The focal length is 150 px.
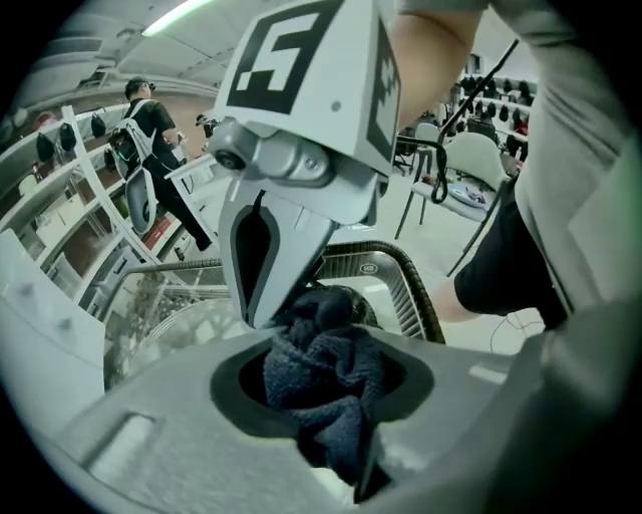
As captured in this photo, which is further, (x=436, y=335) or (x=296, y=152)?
(x=436, y=335)

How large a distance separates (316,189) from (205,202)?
312.9 centimetres

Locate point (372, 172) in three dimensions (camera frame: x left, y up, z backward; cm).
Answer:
(-3.0, 4.8, -8.1)

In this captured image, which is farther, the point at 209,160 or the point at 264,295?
the point at 209,160

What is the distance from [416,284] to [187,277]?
0.31 meters

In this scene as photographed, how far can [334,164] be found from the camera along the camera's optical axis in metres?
0.08

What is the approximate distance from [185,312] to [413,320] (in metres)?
0.26

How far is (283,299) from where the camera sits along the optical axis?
110mm

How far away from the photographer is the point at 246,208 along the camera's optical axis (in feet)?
0.37

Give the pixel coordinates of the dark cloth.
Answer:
(331, 402)

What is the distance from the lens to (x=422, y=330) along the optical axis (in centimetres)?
10.9

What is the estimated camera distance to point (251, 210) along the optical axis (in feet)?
0.36

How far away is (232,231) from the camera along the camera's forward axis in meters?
0.12

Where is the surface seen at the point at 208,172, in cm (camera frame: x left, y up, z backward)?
(231.6, 165.2, -244.0)

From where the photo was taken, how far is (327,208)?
90 millimetres

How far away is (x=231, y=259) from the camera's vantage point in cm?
12.1

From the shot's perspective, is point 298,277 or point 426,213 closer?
point 298,277

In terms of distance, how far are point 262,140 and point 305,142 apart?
30mm
